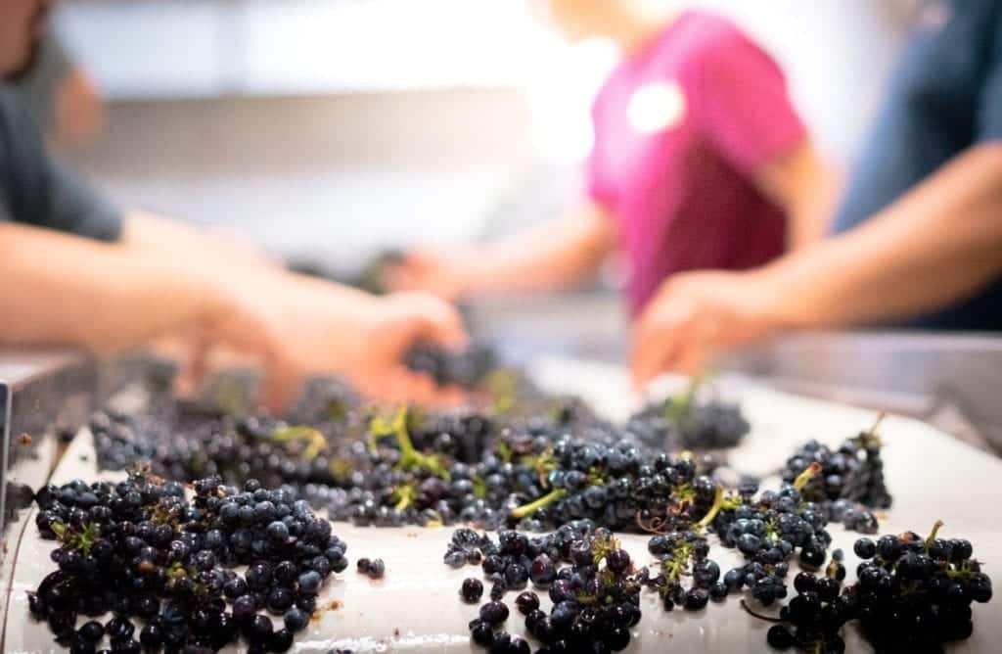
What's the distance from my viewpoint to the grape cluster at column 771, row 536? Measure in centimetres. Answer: 81.1 cm
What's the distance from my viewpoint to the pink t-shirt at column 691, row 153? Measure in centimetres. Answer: 154.2 cm
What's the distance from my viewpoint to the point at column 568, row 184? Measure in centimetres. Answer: 181.6 cm
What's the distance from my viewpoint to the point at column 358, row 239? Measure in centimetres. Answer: 190.5 cm
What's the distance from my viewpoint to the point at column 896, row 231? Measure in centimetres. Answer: 133.9 cm
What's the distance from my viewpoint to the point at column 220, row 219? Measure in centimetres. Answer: 179.5 cm
